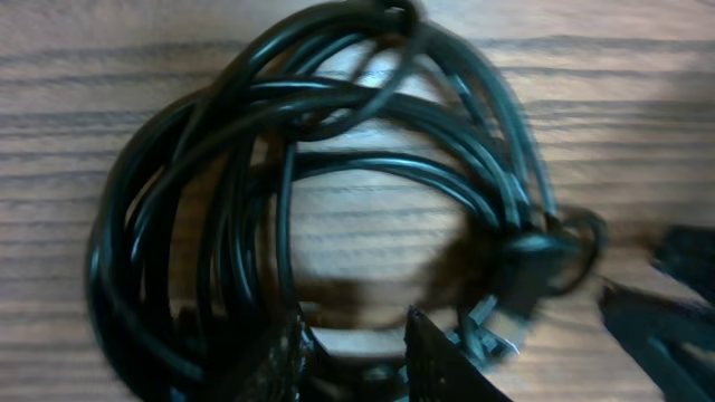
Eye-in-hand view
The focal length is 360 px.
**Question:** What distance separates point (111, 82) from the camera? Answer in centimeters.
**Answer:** 9.5

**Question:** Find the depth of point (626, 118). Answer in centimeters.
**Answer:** 13.1

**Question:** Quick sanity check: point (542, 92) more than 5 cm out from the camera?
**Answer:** yes

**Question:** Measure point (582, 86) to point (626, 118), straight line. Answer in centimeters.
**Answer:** 2.3

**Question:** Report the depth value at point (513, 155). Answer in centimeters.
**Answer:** 12.0

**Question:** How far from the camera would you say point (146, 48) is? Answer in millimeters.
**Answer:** 95

